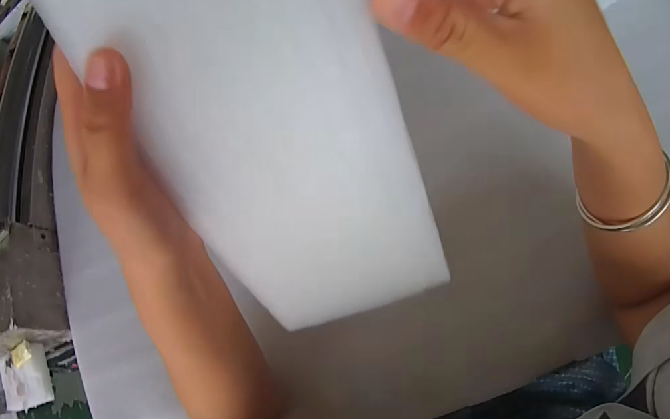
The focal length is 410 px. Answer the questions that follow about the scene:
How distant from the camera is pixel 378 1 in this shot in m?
0.113

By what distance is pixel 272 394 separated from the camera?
1.014 ft

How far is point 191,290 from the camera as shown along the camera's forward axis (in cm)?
20.1

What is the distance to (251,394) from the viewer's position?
0.277 metres

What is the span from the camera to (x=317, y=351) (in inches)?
12.70

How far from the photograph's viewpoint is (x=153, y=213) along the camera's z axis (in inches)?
6.00

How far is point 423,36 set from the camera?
0.116 metres
